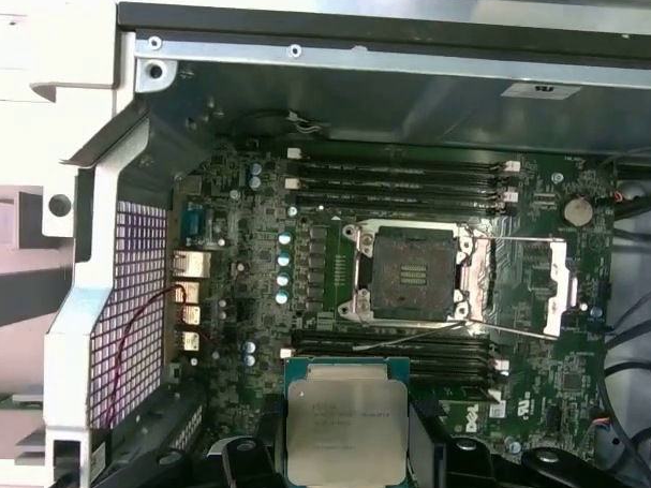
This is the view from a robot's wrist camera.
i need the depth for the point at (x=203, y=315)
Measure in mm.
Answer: 299 millimetres
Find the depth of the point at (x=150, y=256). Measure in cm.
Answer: 24.2 centimetres
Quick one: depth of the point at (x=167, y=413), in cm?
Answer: 25.4 centimetres
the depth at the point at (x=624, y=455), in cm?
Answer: 30.5 centimetres
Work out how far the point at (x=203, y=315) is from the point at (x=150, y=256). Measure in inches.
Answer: 2.9 inches
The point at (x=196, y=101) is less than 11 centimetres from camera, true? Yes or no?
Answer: no
